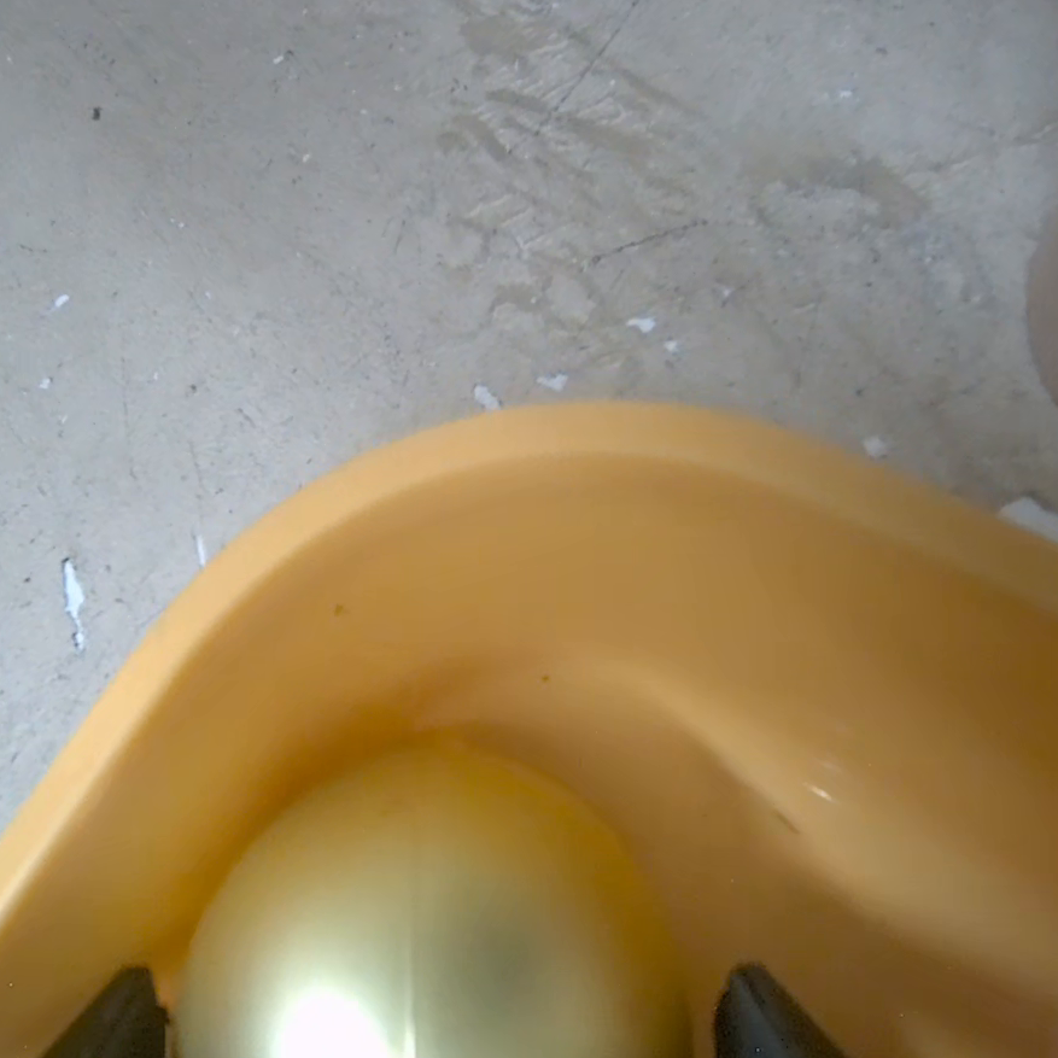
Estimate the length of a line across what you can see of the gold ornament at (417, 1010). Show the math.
True size ≈ 5.4 cm
Edge pixels: (174, 1020), (685, 1001)
Size in pixels = √((685 - 174)² + (1020 - 1001)²) = 511 px
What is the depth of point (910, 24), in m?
0.167
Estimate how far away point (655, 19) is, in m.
0.180
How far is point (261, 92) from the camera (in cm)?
19.6
